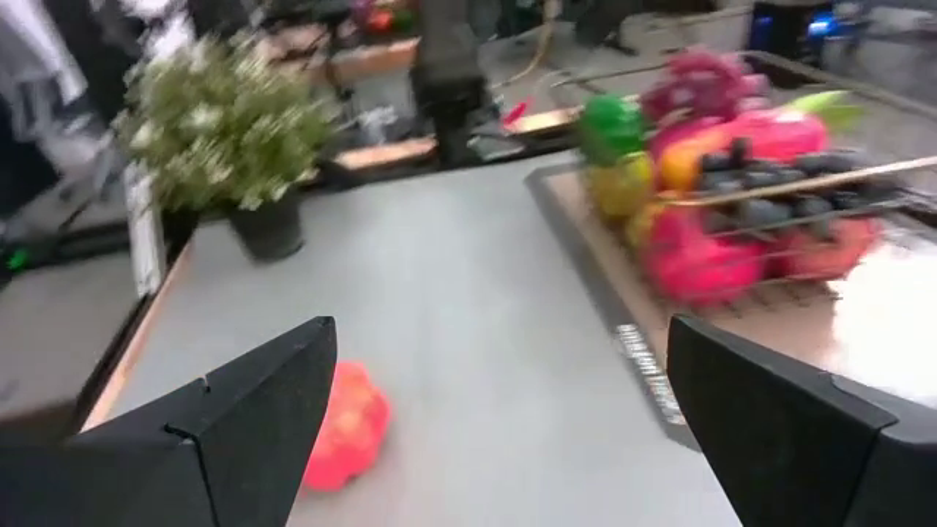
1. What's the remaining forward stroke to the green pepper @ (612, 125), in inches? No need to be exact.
14in.
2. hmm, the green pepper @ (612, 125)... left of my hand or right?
Right.
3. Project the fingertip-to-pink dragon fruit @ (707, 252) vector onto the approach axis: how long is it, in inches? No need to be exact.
8in.
